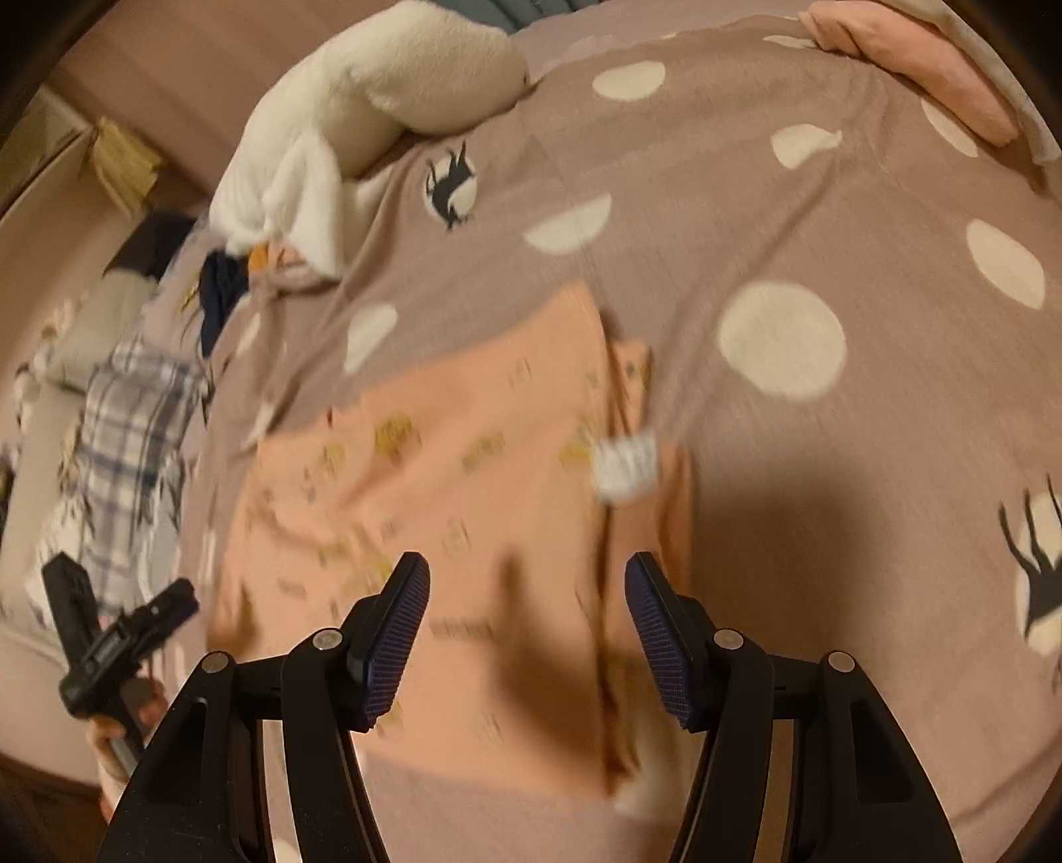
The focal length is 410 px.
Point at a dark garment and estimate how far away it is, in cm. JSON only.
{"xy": [223, 277], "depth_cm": 47.7}
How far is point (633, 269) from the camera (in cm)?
20.8
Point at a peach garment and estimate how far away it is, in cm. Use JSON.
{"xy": [462, 459], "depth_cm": 20.3}
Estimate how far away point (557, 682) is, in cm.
14.0
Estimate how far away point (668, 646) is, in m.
0.078
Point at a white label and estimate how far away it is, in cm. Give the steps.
Location: (624, 463)
Edges: (592, 474), (658, 464)
Span in pixels = sqrt((658 - 592)^2 + (474 - 464)^2) = 67 px
Actual span: about 2.5 cm
Depth = focal length * actual span / span in pixels = 410 * 2.5 / 67 = 15.3 cm
